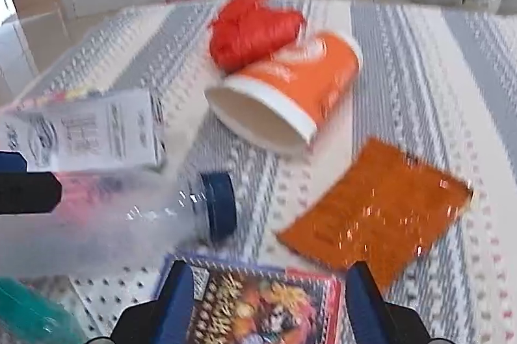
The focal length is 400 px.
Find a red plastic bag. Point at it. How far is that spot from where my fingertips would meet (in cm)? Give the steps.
Where the fingertips would meet: pixel (275, 287), depth ≈ 12.9 cm
Red plastic bag: pixel (247, 29), depth ≈ 35.5 cm
Forward = object depth - fingertip depth = 35.5 - 12.9 = 22.6 cm
Right of the fingertips ≈ -2.4 cm
Down from the fingertips ≈ -17.4 cm
Distance = sqrt(forward^2 + right^2 + down^2) = sqrt(22.6^2 + (-2.4)^2 + (-17.4)^2) = 28.6 cm
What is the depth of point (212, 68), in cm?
40.2
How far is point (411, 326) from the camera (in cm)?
8.6
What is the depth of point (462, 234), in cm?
23.1
